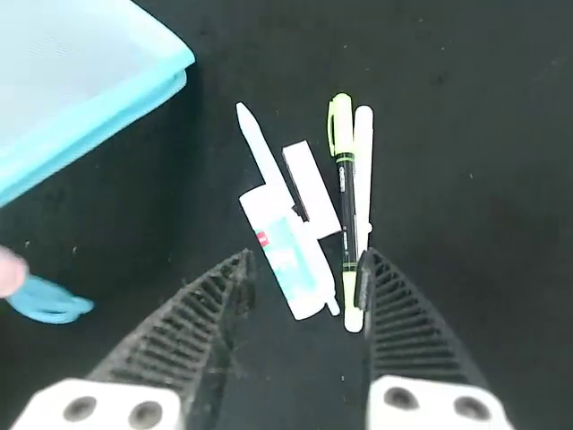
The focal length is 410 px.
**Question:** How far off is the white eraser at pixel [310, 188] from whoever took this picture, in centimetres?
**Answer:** 26.7 centimetres

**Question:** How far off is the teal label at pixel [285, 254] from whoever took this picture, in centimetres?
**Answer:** 25.9 centimetres

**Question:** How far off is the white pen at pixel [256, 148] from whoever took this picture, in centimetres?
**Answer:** 27.0 centimetres

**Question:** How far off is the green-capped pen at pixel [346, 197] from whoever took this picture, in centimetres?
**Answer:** 26.5 centimetres

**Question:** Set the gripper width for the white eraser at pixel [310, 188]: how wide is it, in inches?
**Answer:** 0.7 inches

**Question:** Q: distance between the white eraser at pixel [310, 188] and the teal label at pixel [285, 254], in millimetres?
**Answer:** 47 millimetres

